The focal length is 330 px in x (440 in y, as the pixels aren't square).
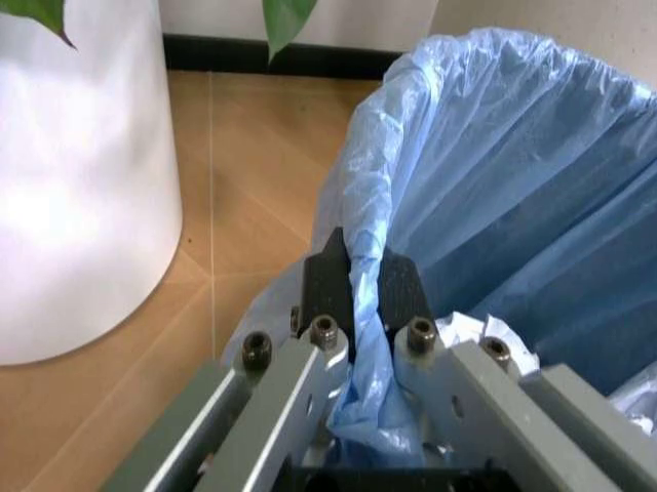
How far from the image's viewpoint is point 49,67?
249 mm

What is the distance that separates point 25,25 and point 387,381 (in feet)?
0.979

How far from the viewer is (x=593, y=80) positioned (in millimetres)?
162

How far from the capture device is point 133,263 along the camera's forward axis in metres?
0.422

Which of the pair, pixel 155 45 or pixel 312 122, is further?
pixel 312 122

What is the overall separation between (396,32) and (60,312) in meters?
0.803

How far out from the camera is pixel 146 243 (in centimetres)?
43.0

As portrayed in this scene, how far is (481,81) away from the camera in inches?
6.12

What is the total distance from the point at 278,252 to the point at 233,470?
512 mm

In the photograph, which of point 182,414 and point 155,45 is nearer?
point 182,414

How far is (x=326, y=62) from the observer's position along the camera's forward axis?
2.726ft

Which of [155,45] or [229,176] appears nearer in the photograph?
[155,45]

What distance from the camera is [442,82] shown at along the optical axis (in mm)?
142

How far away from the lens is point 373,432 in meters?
0.090

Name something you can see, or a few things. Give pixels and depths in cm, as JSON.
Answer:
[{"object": "light blue bag liner", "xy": [493, 196], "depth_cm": 19.9}]

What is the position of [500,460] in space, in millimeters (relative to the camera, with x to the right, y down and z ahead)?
(35, 32, 67)

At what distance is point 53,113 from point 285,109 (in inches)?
21.05

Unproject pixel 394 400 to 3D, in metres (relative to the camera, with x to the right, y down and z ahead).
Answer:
(0.019, 0.032, 0.092)
